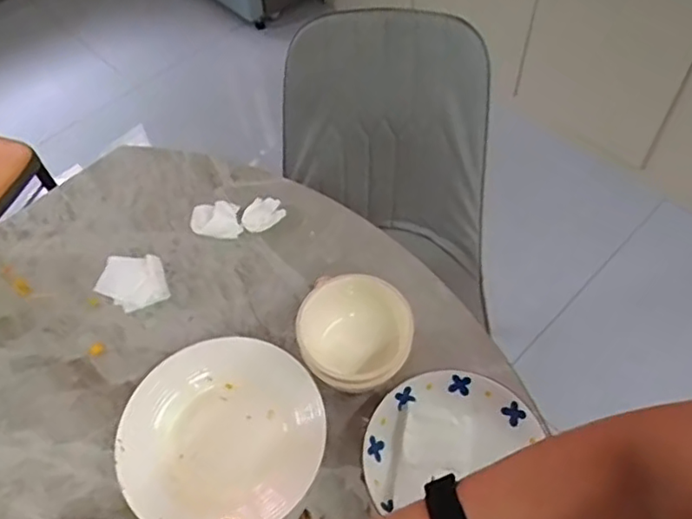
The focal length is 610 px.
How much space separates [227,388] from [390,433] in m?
0.196

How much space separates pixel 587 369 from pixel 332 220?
4.506ft

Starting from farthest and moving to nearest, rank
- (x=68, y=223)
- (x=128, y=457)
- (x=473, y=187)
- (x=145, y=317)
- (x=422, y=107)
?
(x=473, y=187) > (x=422, y=107) > (x=68, y=223) > (x=145, y=317) > (x=128, y=457)

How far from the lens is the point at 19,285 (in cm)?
81.2

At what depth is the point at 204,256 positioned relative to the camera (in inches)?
32.86

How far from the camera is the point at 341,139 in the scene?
3.678 ft

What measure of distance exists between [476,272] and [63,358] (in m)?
0.747

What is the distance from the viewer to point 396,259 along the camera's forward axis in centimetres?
80.2

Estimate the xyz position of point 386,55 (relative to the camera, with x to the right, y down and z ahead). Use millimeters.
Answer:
(68, -338, 1012)

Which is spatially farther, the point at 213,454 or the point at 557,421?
the point at 557,421

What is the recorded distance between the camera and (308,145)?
1137mm

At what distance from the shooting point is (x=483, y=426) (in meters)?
0.672

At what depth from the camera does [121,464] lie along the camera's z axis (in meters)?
0.645

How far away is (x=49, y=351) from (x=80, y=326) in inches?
1.81

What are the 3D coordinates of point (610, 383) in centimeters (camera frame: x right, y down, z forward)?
(82.4, 38.5, 190.4)

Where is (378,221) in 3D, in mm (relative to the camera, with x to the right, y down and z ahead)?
(65, -77, 1244)

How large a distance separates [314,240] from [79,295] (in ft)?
1.043

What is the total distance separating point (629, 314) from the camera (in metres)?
1.756

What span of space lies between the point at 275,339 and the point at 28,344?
314 mm

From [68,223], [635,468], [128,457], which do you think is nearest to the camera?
[635,468]

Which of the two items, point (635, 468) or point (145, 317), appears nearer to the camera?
point (635, 468)

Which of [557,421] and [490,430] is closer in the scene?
[490,430]

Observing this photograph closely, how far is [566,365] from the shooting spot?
1892 millimetres
